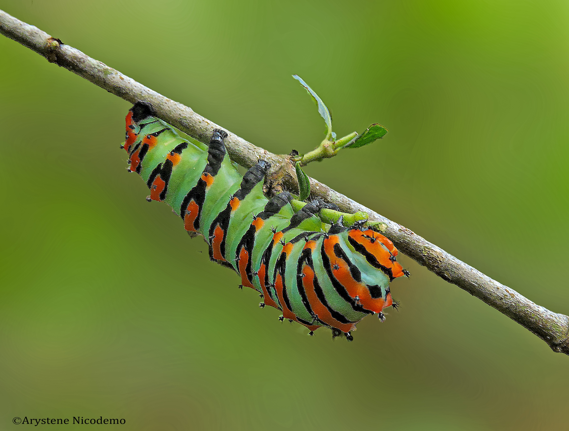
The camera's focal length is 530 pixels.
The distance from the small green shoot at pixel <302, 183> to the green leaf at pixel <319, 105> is 1.7 cm.
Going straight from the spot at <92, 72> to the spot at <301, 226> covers 5.6 cm.
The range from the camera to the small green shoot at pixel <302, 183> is 10.6 cm.
